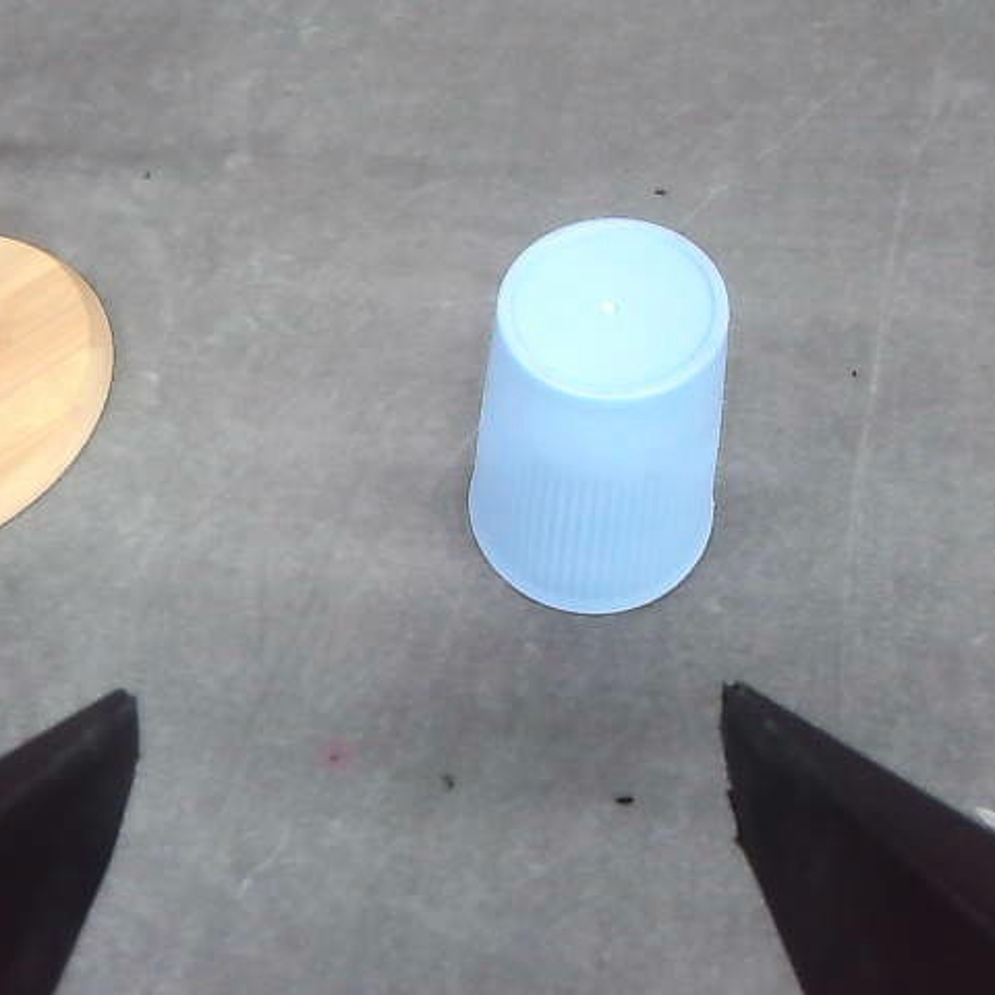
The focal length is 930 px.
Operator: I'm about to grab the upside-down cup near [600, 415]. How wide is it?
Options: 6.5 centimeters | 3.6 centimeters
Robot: 6.5 centimeters
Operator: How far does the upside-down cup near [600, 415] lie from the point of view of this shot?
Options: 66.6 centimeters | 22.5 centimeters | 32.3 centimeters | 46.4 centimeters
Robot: 22.5 centimeters
